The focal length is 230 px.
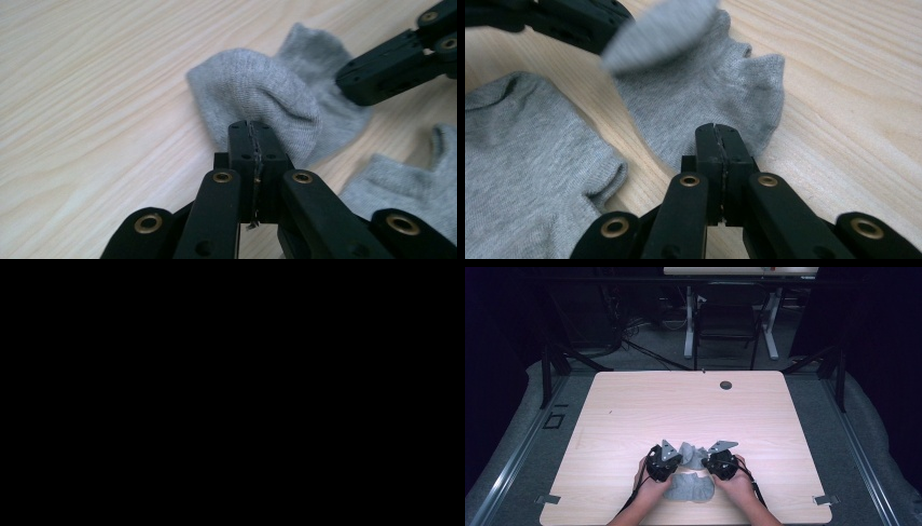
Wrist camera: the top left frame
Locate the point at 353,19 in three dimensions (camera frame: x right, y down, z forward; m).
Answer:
(0.097, -0.087, 0.182)

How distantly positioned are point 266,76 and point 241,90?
0.042 ft

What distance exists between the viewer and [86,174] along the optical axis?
0.13 m

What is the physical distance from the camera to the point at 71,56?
0.595ft

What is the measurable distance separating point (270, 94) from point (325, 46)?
61 mm

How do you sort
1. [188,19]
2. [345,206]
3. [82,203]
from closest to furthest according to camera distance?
1. [345,206]
2. [82,203]
3. [188,19]

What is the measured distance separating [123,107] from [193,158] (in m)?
0.06

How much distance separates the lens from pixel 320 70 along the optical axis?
0.471 ft

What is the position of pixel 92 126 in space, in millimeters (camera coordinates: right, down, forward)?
(-86, -2, 147)

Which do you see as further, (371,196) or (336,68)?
(336,68)

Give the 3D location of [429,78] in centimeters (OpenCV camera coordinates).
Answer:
(9.4, -2.4, 10.8)

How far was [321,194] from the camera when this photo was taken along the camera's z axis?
61 mm

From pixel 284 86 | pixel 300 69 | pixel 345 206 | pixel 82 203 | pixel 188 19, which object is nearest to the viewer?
pixel 345 206

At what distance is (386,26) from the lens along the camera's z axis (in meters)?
0.17

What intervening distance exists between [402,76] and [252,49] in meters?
0.10

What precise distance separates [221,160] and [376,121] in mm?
104

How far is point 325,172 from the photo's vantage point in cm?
12.4

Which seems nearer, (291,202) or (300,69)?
(291,202)

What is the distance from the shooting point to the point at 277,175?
0.07 m

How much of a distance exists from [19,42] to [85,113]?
0.359 feet

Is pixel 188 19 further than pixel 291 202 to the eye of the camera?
Yes

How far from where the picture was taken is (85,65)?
176 millimetres

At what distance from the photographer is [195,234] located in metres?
0.05
